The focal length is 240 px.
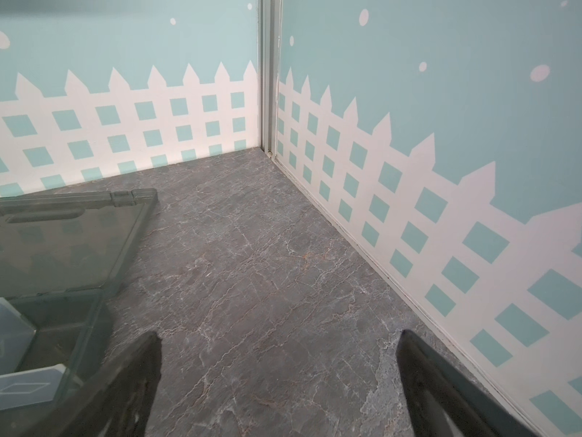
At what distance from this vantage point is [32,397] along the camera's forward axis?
187 mm

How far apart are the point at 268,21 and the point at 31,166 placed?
1.575 feet

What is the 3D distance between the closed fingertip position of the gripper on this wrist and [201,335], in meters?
0.19

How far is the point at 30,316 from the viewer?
0.717 feet

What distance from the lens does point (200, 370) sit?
0.745 ft

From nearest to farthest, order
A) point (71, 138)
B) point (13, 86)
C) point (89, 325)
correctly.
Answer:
point (89, 325) < point (13, 86) < point (71, 138)

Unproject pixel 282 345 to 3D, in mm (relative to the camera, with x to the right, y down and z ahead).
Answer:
(-9, 119, 251)

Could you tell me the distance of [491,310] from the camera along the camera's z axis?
0.879ft

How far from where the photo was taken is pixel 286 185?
0.45 meters

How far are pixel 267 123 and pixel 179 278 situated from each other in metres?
0.38

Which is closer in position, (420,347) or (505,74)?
(420,347)

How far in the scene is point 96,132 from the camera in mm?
414

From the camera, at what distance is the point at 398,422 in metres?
0.22

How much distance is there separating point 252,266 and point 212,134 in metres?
0.34

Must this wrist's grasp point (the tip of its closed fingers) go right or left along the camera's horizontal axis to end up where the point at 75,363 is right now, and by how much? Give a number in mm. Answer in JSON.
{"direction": "left", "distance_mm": 155}

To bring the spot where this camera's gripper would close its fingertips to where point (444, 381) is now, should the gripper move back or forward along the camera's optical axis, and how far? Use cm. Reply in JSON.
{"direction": "back", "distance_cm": 2.3}

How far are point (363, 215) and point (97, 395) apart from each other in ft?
1.22

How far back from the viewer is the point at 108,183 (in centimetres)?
41.3

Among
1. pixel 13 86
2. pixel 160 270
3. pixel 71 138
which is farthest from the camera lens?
pixel 71 138

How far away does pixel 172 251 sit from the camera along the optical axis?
321 mm

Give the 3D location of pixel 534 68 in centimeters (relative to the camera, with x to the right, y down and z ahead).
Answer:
(18.0, -10.5, 18.7)

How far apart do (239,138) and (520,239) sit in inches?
19.97

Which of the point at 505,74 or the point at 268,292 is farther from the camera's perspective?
the point at 268,292

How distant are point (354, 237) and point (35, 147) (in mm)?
556

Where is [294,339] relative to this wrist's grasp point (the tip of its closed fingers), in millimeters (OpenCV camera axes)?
(9, 69, 160)

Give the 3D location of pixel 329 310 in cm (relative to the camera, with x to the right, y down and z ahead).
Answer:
(4.2, 9.7, 28.3)

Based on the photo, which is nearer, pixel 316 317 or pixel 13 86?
pixel 316 317
